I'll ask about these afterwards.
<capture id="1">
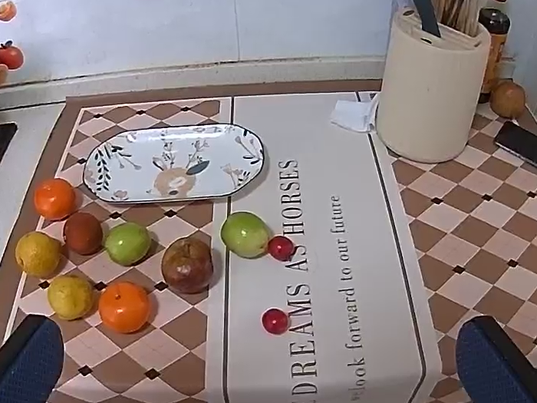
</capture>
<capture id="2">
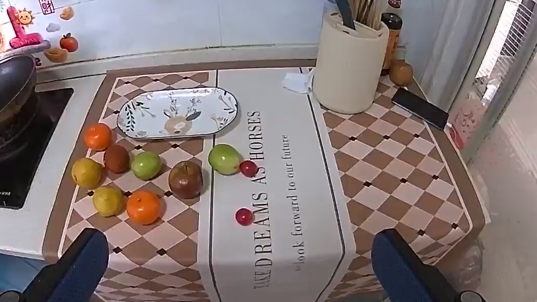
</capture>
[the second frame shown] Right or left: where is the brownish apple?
left
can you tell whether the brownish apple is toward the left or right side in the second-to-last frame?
left
